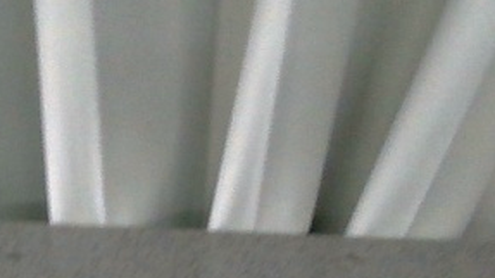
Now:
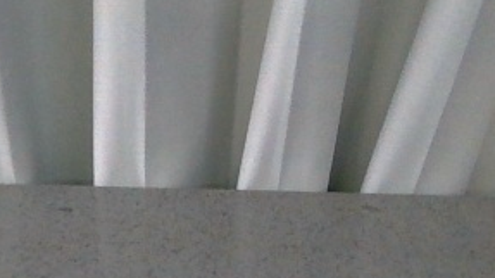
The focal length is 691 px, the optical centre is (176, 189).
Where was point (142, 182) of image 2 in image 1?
[102, 221]
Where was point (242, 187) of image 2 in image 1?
[213, 228]
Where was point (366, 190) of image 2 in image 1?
[353, 233]
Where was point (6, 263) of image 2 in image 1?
out of view
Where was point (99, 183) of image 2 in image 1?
[54, 222]
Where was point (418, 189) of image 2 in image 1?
[411, 232]
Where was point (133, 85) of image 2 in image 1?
[86, 124]
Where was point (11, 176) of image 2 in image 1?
out of view
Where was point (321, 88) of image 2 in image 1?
[303, 131]
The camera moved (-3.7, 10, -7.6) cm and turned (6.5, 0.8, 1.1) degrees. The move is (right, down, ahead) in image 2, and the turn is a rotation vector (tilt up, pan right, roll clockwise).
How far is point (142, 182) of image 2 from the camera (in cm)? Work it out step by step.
In image 1: (102, 221)
Lens distortion: small
Without the rotation = (102, 221) rotated by (-6.5, -0.8, -1.1) degrees = (93, 302)
Parallax in y = 302 - 182 = 120 px
Pixels from centre = 302 - 189 = 113 px
Depth = (focal length × move down - pixels from centre × move ahead) / parallax = (691 × 10 - 113 × (-7.6)) / 120 = (6910 - (-858.8)) / 120 = 7768.8 / 120 = 64.7 cm
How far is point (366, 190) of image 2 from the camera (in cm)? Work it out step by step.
In image 1: (353, 233)
Lens distortion: small
Without the rotation = (353, 233) rotated by (-6.5, -0.8, -1.1) degrees = (347, 309)
Parallax in y = 309 - 190 = 119 px
Pixels from centre = 309 - 189 = 120 px
Depth = (focal length × move down - pixels from centre × move ahead) / parallax = (691 × 10 - 120 × (-7.6)) / 119 = (6910 - (-912)) / 119 = 7822 / 119 = 65.7 cm
